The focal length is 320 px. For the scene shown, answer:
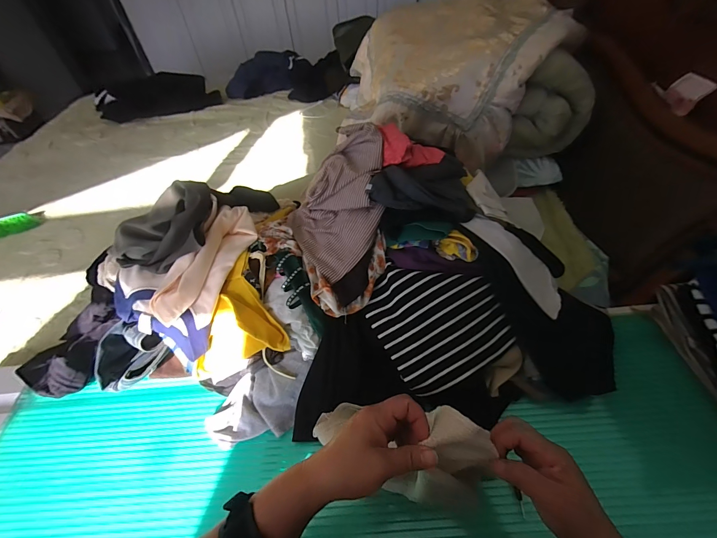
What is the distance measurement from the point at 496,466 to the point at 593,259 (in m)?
0.592

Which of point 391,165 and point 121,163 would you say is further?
point 121,163

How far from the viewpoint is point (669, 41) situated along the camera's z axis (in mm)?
730

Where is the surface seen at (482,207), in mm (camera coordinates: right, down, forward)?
(214, -106, 554)

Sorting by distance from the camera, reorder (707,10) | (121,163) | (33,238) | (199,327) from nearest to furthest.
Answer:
1. (199,327)
2. (707,10)
3. (33,238)
4. (121,163)

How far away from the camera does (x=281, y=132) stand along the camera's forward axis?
4.255 ft

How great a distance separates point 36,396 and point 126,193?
78.4 centimetres

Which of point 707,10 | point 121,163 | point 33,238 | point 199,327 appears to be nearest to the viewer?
point 199,327

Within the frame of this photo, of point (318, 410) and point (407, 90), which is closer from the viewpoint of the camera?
point (318, 410)

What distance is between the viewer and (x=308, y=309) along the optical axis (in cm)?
53.0

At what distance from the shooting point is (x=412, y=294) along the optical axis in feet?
1.754

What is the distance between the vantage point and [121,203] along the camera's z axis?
1.135m

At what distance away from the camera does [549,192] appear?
85.5cm

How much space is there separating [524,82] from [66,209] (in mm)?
1373

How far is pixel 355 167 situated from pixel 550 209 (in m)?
0.580

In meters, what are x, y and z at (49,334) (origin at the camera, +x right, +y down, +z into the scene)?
(-0.714, 0.151, 0.746)

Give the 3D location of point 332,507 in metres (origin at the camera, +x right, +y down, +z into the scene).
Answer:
(-0.038, 0.345, 0.467)

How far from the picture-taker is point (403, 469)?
282 mm

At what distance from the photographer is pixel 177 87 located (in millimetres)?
1441

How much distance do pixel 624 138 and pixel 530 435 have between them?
2.488 ft

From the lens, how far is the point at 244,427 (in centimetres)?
52.1

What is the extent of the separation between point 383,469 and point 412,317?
0.274 metres

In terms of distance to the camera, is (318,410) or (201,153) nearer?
(318,410)
